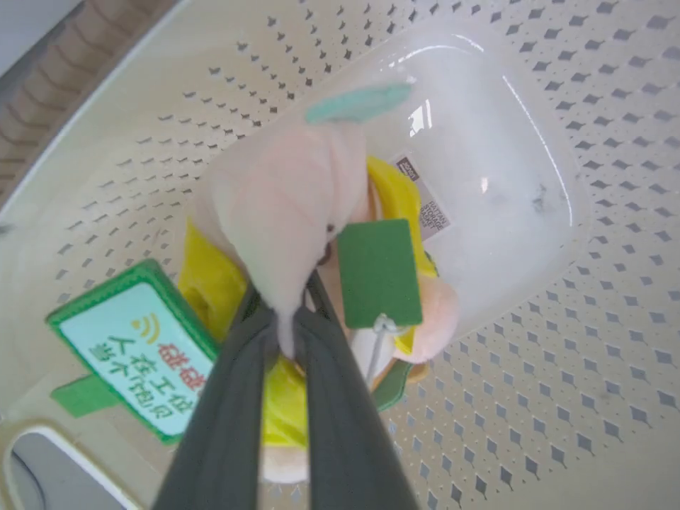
Question: What depth does the camera see point (496, 111) at?
Answer: about 21.5 centimetres

Question: How far from the camera would you say point (445, 149) is?
Answer: about 22.6 centimetres

Question: From where this photo was taken, how far away is point (480, 167)?
Answer: about 23.0 centimetres

Question: Distance of point (547, 62) from the lens?
Answer: about 18.5 centimetres

